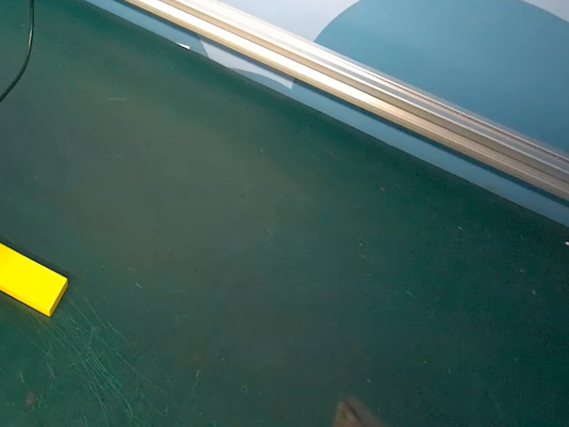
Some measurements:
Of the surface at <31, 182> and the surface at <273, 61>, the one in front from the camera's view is the surface at <31, 182>.
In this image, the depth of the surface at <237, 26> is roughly 52.6 cm.
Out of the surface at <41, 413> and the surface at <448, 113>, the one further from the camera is the surface at <448, 113>.
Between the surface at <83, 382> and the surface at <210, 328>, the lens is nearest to the surface at <83, 382>.
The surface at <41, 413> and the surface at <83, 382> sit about 3.8 cm from each other.
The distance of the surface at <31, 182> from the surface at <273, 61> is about 30.1 cm.
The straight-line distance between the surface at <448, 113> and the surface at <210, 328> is 33.0 cm.
